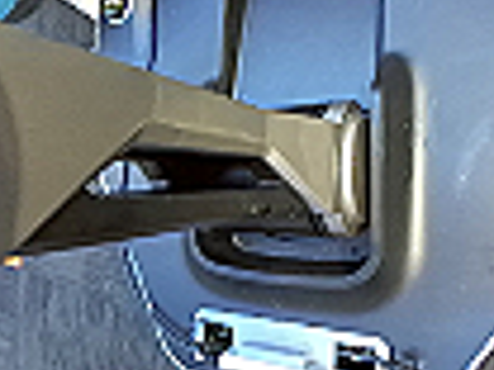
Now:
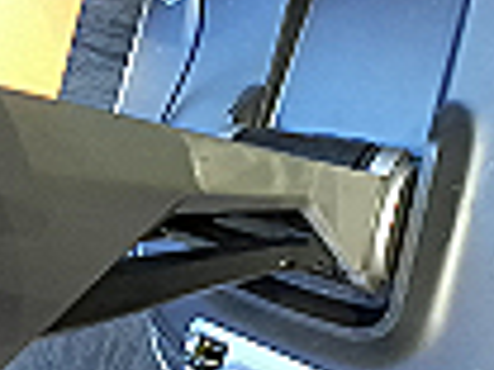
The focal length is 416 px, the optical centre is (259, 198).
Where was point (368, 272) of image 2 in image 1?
[341, 215]
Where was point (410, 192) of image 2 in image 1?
[367, 140]
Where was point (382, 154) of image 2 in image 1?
[332, 107]
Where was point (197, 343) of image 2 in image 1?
[203, 331]
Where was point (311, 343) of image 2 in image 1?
[308, 304]
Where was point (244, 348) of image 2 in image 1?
[250, 326]
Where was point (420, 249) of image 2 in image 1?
[387, 189]
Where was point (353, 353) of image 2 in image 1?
[349, 301]
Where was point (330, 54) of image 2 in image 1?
[274, 39]
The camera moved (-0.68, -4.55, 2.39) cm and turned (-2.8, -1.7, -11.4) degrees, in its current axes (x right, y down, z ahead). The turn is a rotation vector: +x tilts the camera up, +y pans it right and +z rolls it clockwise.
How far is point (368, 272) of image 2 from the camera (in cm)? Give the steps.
Same point in image 1: (341, 215)
Lens distortion: small
Corrected for the turn = (341, 215) rotated by (2.8, 1.7, 11.4) degrees = (351, 212)
Disparity in y = 212 - 272 = -60 px
Pixels from centre = 212 - 198 = 14 px
Depth = (focal length · move down - pixels from centre · move ahead) / disparity = (416 · (-4.55) - 14 · 2.39) / (-60) = (-1892.8 - 33.46) / (-60) = -1926.26 / (-60) = 32.1 cm
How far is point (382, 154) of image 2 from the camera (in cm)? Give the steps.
Same point in image 1: (332, 107)
Lens distortion: small
Corrected for the turn = (332, 107) rotated by (2.8, 1.7, 11.4) degrees = (365, 103)
Disparity in y = 103 - 154 = -51 px
Pixels from centre = 103 - 198 = -95 px
Depth = (focal length · move down - pixels from centre · move ahead) / disparity = (416 · (-4.55) - (-95) · 2.39) / (-51) = (-1892.8 - (-227.05)) / (-51) = -1665.75 / (-51) = 32.7 cm
